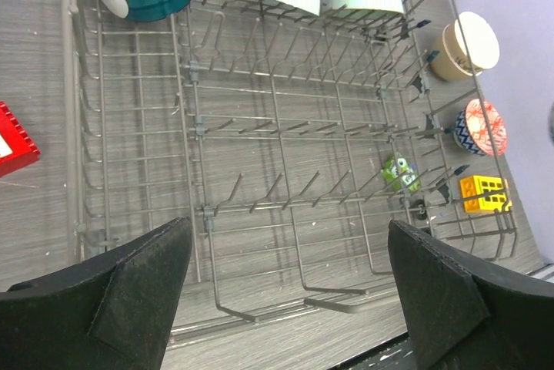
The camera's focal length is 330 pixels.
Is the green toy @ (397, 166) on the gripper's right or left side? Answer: Right
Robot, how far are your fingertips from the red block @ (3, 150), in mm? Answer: Approximately 327 mm
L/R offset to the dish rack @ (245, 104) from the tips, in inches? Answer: Left: 2.7 in
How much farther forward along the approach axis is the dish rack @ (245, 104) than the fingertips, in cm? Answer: Approximately 31.6 cm
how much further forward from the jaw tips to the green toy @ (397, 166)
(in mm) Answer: Approximately 297 mm
